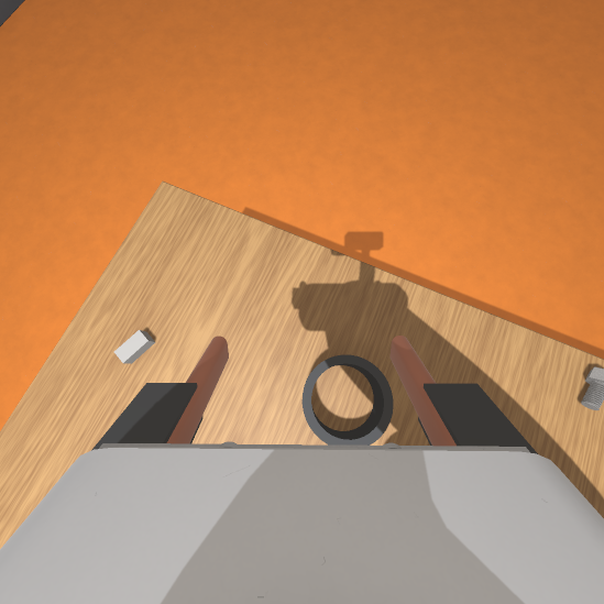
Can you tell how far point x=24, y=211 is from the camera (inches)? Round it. 45in
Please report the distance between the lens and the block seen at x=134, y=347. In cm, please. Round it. 35cm
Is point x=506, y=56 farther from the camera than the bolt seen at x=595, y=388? Yes
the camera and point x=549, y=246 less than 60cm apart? No
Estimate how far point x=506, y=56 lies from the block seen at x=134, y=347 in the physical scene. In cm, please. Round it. 185cm
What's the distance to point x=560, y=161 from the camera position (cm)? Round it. 116cm
